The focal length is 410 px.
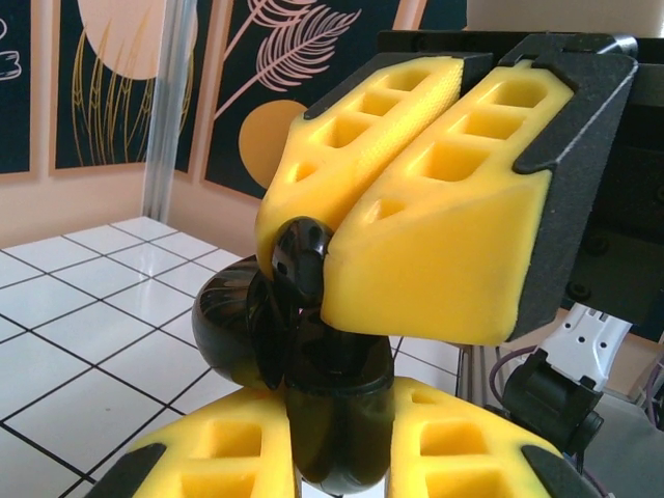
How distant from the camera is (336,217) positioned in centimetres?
7.7

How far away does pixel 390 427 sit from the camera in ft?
0.232

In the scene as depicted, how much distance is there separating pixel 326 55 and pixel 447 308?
761 mm

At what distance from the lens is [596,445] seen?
1.897 feet

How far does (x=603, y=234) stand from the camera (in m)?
0.106

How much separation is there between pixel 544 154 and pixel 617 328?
1.347 feet

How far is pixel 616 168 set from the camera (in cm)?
10.1

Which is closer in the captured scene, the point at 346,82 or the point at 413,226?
the point at 413,226

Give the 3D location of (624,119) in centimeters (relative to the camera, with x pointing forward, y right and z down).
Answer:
(10.1, 7.3, -3.3)

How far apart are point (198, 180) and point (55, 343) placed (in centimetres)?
49.0

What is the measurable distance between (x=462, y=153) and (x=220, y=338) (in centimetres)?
5.3

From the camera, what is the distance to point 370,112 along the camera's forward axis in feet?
0.312

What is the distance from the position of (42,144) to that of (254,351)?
2.442ft

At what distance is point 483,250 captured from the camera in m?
0.065

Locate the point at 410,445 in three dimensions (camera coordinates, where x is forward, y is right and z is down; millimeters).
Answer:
(63, 12, 30)

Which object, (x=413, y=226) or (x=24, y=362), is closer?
(x=413, y=226)

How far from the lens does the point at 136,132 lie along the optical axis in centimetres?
81.4

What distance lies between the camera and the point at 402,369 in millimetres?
610

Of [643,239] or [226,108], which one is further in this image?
[226,108]

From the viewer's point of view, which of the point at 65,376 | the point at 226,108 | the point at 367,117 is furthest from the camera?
the point at 226,108

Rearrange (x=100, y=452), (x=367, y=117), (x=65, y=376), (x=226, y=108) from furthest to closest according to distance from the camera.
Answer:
(x=226, y=108) → (x=65, y=376) → (x=100, y=452) → (x=367, y=117)

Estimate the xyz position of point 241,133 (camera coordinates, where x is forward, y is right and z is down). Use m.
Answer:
(0.826, -0.179, -0.238)

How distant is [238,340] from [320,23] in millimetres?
782
